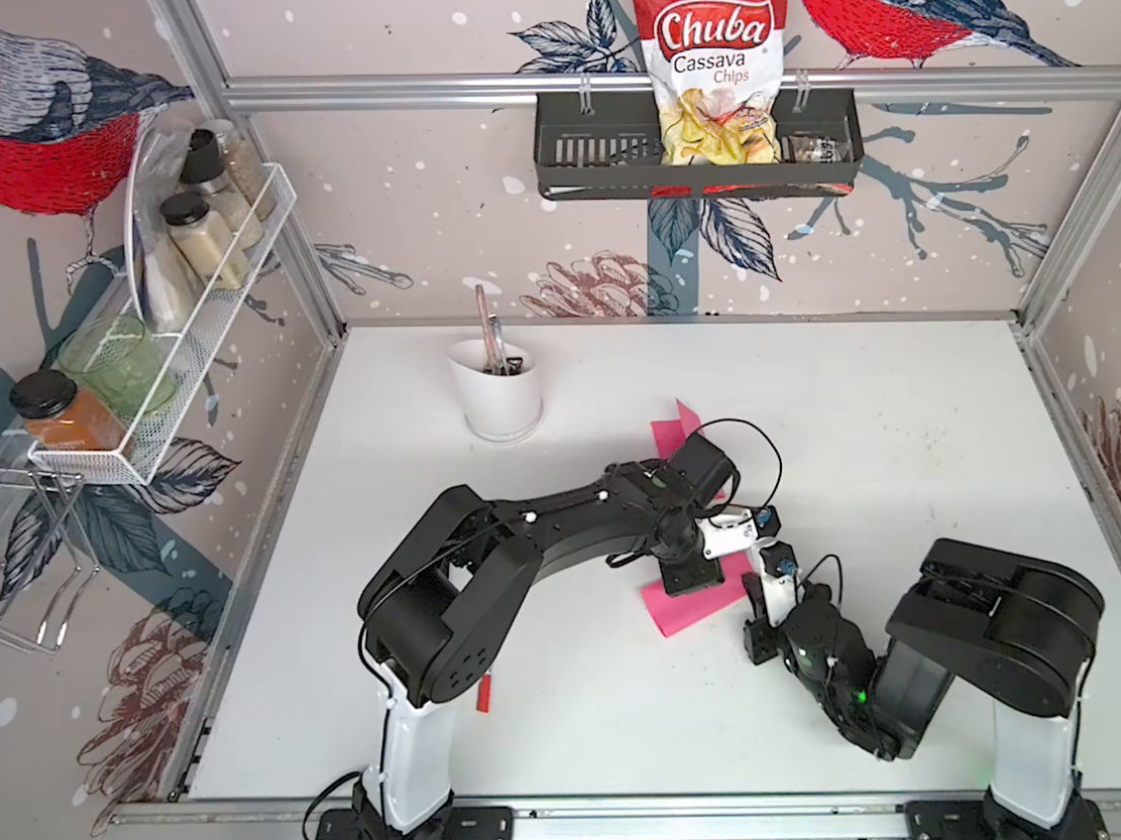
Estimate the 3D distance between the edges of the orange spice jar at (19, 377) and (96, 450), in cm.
8.2
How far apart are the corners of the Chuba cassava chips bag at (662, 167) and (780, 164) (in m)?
0.144
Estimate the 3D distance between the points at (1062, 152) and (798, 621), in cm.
81.9
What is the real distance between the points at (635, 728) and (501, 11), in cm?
86.8
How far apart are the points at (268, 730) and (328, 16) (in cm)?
84.3
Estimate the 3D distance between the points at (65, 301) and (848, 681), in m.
0.865
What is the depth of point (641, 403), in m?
1.101
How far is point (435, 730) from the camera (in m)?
0.574
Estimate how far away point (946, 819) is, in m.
0.759
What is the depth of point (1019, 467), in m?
1.060
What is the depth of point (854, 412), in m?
1.104
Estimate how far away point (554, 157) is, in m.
0.948
